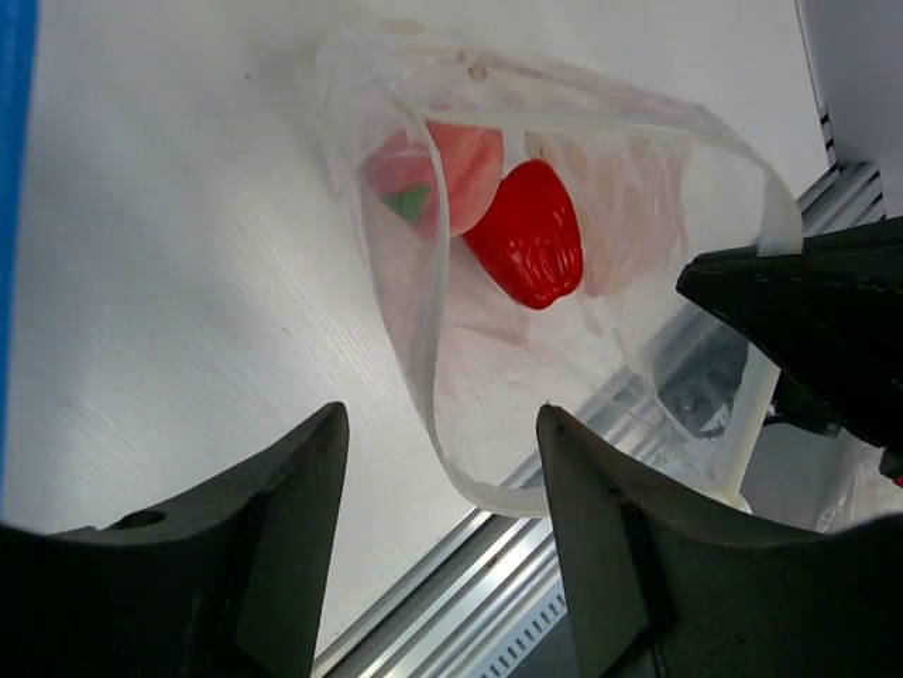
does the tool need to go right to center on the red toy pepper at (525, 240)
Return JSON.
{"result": true}
